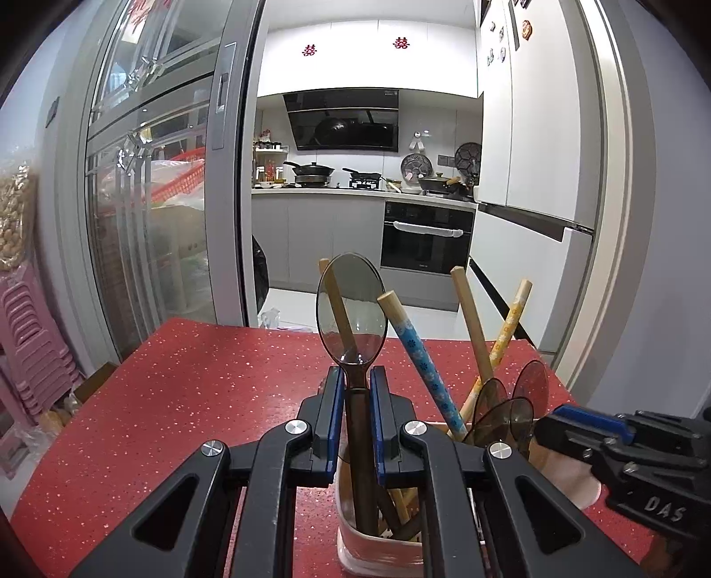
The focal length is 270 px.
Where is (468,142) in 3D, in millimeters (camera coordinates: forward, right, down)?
(1862, 911, -1346)

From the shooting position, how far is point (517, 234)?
69.1cm

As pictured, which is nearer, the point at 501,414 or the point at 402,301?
the point at 501,414

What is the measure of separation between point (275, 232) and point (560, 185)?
188.9cm

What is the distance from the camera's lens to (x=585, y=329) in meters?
0.346

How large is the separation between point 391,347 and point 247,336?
264 mm

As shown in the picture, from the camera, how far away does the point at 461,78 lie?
1338mm

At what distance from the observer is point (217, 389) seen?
338 mm

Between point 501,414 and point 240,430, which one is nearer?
point 501,414

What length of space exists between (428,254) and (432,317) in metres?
0.437

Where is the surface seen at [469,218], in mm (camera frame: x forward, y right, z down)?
(1673, 741, -573)

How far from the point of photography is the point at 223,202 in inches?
16.59

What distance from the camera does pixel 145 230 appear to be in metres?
0.509

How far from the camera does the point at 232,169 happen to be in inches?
15.57

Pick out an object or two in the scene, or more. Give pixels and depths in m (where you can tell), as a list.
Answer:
- red table (178,400): 0.302 m
- white fridge (533,155): 0.545 m
- glass sliding door (147,178)

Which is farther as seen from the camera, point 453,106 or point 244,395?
point 453,106

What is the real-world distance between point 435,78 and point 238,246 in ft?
6.187

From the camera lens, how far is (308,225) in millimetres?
1893
